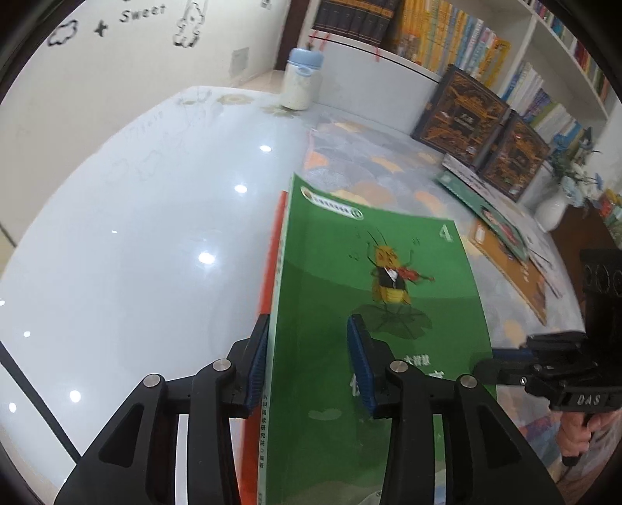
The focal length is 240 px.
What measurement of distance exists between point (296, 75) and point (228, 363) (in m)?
0.475

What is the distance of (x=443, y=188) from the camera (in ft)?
1.193

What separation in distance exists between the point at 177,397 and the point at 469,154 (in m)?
0.729

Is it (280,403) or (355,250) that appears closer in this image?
(280,403)

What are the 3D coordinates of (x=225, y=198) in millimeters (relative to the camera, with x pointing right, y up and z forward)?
(-88, 64, 234)

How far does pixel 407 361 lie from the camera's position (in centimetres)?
12.9

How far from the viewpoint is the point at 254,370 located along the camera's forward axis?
7.7 centimetres

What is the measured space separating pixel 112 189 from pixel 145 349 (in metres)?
0.210

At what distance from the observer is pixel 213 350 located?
5.81 inches

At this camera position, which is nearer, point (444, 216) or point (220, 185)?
point (220, 185)

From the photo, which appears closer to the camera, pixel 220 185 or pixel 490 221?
pixel 220 185

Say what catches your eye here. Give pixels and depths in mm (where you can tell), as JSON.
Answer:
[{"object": "white bookshelf", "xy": [536, 51]}, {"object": "green book", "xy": [494, 211], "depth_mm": 371}, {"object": "glossy white table", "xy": [136, 253], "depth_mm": 175}, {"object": "orange-brown book", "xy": [512, 272], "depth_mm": 287}, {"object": "pale blue cap", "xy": [306, 59], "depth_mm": 335}]

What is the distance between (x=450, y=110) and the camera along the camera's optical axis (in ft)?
1.357

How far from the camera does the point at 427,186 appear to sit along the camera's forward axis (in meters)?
0.349

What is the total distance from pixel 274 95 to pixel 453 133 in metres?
0.455

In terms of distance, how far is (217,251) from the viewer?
195mm

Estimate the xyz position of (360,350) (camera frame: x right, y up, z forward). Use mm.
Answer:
(21, -36, 87)

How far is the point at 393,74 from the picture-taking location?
1.305 ft
